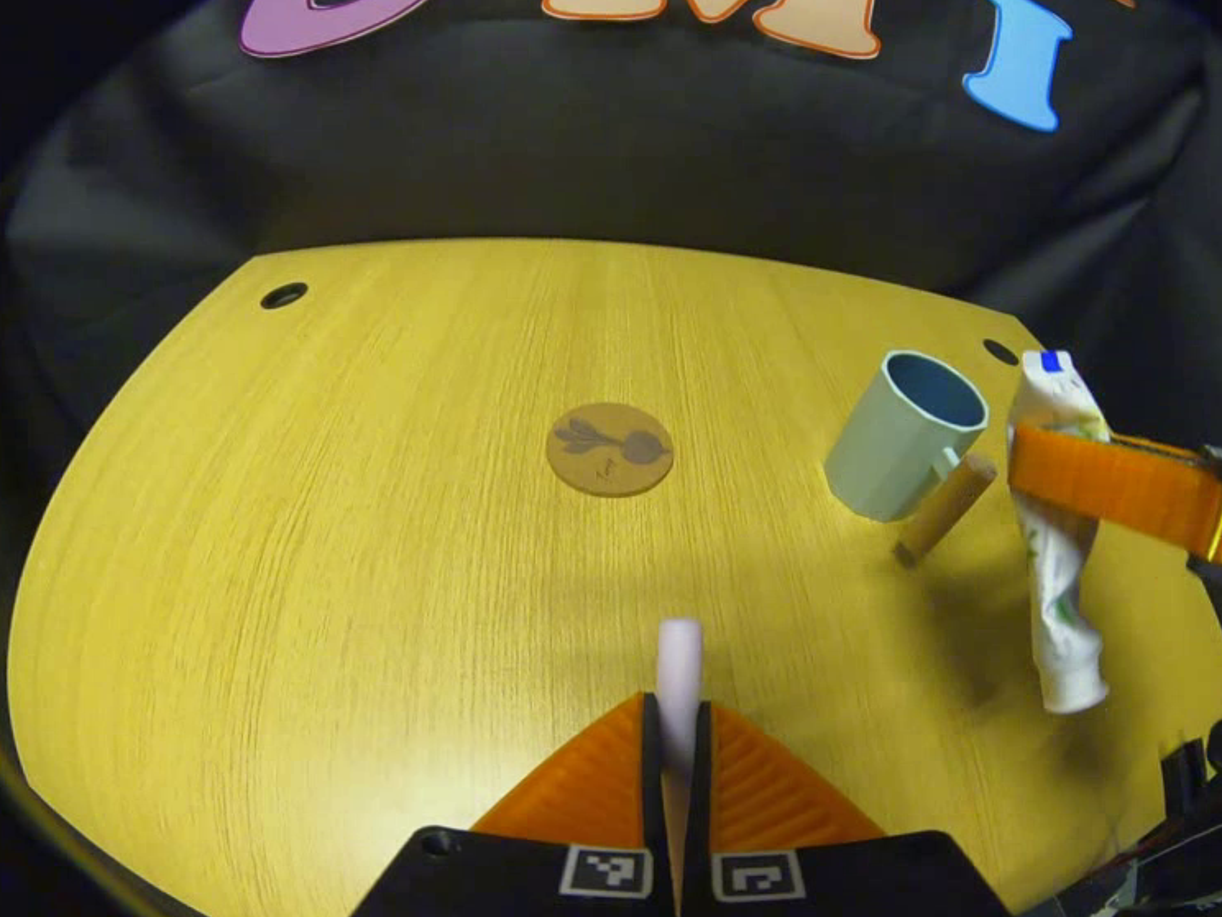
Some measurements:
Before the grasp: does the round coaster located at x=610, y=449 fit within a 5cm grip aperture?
No
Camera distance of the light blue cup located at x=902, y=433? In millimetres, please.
286mm
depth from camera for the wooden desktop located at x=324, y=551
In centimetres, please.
24.6cm
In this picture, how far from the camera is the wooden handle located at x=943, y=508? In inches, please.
10.7in
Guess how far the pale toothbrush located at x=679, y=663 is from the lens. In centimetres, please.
14.2cm
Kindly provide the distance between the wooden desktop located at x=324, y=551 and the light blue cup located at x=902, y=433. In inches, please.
13.5in
